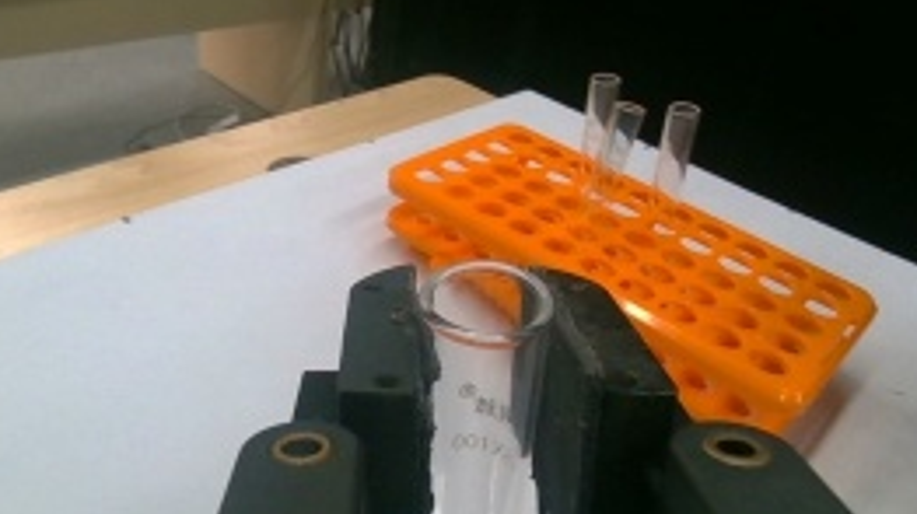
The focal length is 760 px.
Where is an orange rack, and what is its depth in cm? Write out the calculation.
Location: (747, 319)
Edge pixels: (397, 169), (829, 377)
Size in pixels = √((829 - 397)² + (377 - 169)²) = 479 px
Real size ≈ 24.2 cm
Distance = focal length · real size / size in pixels = 760 · 24.2 / 479 = 38.4 cm
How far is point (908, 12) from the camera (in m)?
0.946
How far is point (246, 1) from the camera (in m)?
1.739
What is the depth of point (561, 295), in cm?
9.9
